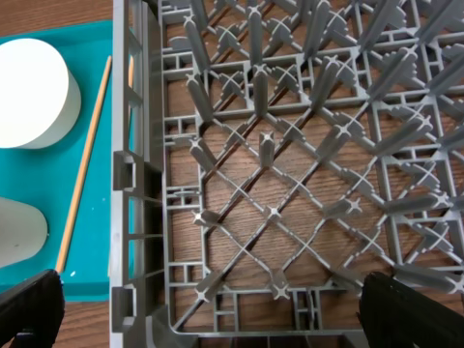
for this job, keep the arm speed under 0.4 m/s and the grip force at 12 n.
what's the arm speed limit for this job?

the arm speed should stay under 0.4 m/s.

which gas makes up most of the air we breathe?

nitrogen

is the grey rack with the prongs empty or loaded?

empty

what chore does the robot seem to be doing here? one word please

dishes

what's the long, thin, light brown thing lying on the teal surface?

a wooden stick

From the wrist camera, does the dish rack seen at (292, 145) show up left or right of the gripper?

right

